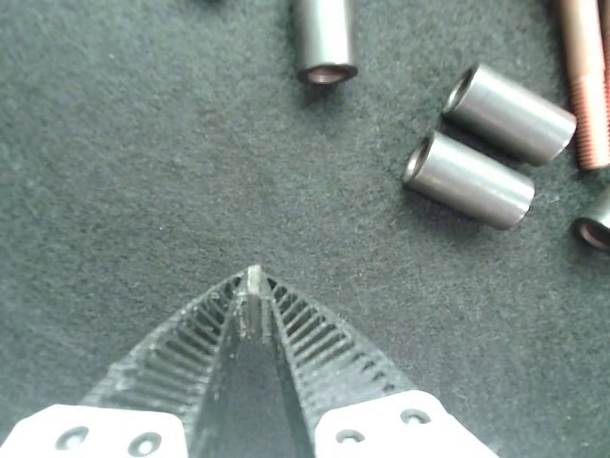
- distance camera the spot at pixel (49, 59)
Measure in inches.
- approximately 5.4 in
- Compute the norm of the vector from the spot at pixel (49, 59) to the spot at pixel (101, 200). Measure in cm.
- approximately 4.7 cm
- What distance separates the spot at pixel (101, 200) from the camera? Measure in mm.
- approximately 139 mm
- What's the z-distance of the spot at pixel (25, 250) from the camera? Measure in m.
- approximately 0.137 m
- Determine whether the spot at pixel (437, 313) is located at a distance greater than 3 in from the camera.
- yes
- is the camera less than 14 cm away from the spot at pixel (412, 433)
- yes
